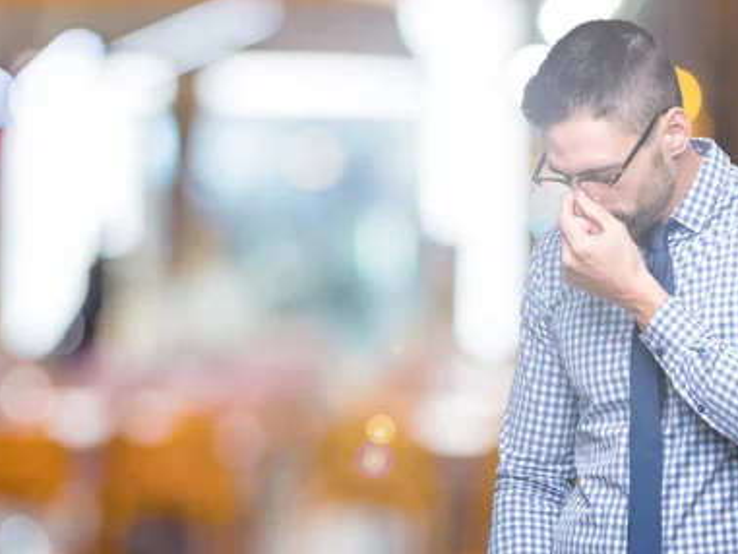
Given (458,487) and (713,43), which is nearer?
(458,487)

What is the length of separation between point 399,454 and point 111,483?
3.44 feet

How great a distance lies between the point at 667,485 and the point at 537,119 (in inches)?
14.8

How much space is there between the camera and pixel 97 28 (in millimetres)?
15616

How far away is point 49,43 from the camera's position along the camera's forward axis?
1542cm

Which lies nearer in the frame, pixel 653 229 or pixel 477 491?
pixel 653 229

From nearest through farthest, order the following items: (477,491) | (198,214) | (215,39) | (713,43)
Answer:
(477,491)
(713,43)
(215,39)
(198,214)

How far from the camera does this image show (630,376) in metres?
2.77

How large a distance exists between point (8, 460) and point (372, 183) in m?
9.78

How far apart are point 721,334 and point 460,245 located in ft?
28.7

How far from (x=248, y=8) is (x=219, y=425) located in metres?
6.05

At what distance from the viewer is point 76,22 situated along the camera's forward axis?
15566mm

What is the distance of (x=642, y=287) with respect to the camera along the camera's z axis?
2.58 meters

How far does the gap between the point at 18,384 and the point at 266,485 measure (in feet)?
5.08

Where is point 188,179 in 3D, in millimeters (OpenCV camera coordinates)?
(-1275, -692, 20359)

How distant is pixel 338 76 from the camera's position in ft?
55.9

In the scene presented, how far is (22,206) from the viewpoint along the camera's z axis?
15085 mm

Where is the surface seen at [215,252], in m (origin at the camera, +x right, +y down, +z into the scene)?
(-1.07, -0.17, 20.18)

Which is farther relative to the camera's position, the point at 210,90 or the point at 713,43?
the point at 210,90

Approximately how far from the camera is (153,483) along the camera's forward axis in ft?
31.1

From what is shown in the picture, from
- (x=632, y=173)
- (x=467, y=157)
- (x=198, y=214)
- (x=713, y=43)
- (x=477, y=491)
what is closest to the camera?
(x=632, y=173)

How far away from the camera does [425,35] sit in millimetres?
11628

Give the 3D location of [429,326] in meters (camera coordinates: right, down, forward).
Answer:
(0.29, 0.23, 13.65)
